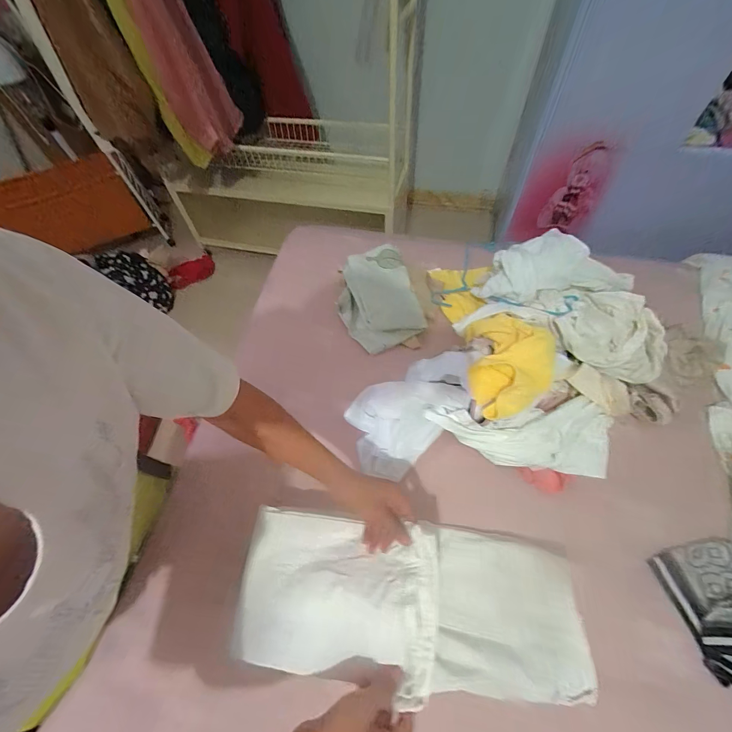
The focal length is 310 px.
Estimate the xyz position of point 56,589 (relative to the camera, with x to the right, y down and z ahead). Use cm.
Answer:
(-21.0, 15.2, 21.2)

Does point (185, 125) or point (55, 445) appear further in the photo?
point (185, 125)

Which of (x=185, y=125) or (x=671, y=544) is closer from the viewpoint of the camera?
(x=671, y=544)

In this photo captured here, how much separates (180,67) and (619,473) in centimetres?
164.8

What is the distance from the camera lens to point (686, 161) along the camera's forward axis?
116.6 centimetres

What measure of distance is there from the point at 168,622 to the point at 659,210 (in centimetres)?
207.1

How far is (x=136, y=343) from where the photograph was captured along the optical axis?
32.2 cm

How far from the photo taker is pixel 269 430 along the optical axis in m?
0.42

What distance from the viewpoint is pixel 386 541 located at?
1.507ft

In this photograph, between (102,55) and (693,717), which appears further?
(102,55)

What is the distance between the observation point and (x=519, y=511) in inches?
23.63

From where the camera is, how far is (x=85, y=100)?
3.459 feet

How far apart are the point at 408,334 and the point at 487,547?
453 millimetres

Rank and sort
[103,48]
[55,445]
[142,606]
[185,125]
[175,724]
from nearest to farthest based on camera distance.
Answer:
[55,445] → [175,724] → [142,606] → [103,48] → [185,125]

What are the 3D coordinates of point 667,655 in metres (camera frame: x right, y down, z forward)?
(0.467, 0.447, 0.483)

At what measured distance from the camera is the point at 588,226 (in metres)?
1.42

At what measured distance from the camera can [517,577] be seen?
1.658 ft

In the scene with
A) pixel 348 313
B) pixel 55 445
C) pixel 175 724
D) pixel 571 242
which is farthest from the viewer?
pixel 348 313

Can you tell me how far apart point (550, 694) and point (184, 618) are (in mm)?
573

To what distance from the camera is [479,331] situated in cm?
65.5

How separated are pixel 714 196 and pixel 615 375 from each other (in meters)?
1.24

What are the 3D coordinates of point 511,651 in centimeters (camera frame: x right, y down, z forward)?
(21.6, 42.2, 46.2)

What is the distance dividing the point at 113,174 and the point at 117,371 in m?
2.11
